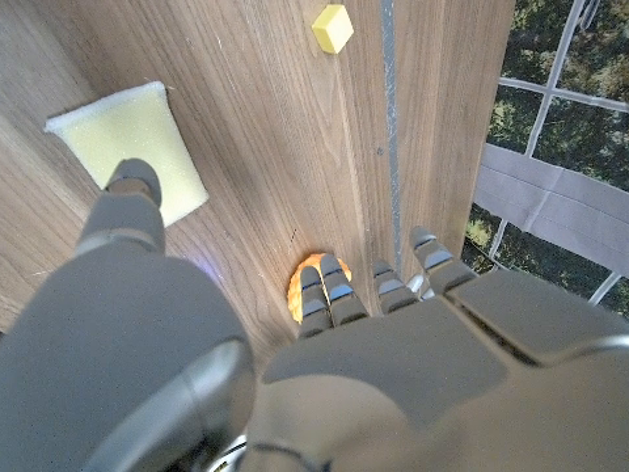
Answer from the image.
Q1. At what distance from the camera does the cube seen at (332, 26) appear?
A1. Around 10.7 in.

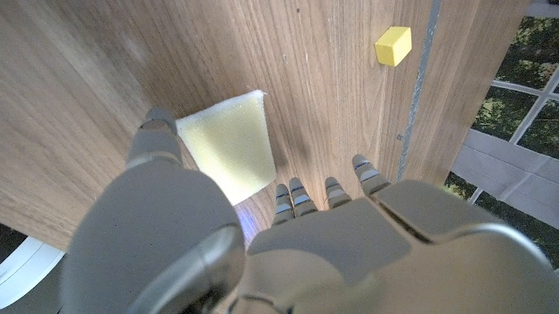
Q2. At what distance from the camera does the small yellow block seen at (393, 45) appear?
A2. Around 8.1 in.

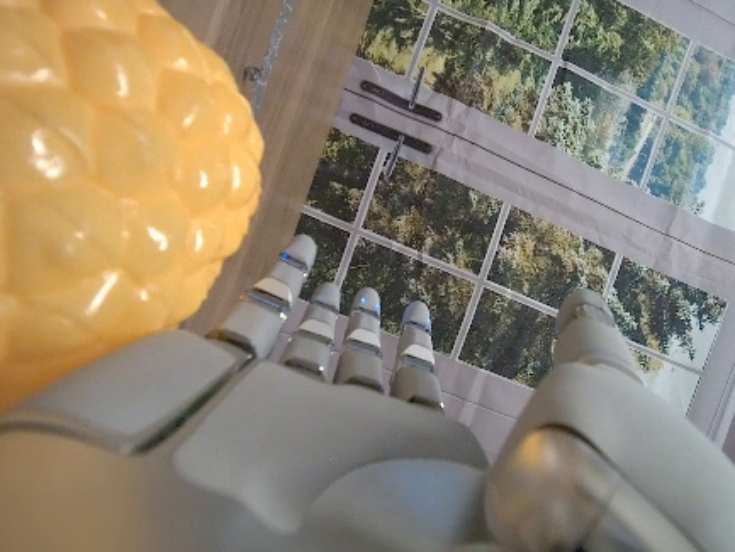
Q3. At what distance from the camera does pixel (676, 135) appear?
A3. Around 21.2 in.

